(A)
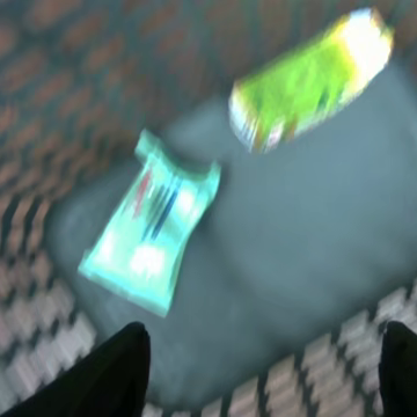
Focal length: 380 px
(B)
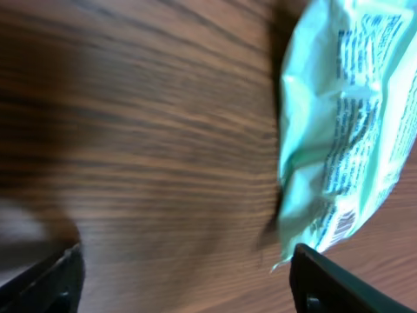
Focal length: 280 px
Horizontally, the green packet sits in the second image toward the right.
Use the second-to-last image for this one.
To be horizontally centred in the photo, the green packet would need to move right.
